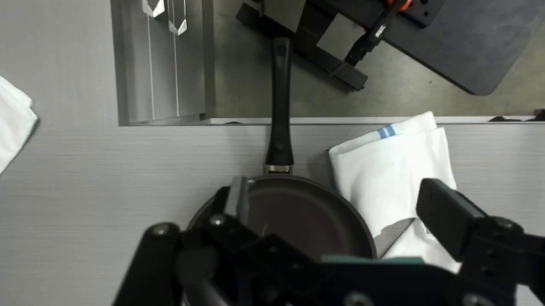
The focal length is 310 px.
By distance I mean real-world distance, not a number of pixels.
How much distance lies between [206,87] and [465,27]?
3.507ft

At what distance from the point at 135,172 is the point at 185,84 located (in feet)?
1.874

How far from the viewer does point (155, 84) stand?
76.8 cm

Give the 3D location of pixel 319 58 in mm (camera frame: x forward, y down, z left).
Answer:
(1311, -405, -194)

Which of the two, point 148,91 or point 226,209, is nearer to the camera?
point 226,209

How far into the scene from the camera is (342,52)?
137.0 cm

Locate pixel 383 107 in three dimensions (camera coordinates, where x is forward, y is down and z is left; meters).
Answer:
(1.441, -0.217, -0.512)

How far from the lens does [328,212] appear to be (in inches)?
20.84

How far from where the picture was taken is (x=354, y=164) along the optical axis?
1.628 feet

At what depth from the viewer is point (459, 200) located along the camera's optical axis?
0.135 metres

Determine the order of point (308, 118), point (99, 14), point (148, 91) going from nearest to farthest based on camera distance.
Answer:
point (99, 14)
point (148, 91)
point (308, 118)

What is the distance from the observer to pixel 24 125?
52.2 cm

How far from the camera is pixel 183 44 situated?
1.011 m

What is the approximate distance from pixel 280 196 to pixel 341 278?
45.0 cm

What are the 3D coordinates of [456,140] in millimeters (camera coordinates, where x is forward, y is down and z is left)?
(515, -23, -302)

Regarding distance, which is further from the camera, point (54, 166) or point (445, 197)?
point (54, 166)

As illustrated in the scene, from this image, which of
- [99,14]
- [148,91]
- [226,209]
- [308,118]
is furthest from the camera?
[308,118]

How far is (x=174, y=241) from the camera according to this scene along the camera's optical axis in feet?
0.331

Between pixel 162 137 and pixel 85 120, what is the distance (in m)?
0.133

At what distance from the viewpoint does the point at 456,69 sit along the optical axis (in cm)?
45.9

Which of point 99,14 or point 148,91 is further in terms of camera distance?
point 148,91

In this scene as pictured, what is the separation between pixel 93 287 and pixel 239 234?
0.600 metres

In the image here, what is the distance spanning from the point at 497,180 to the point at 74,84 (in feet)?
2.360
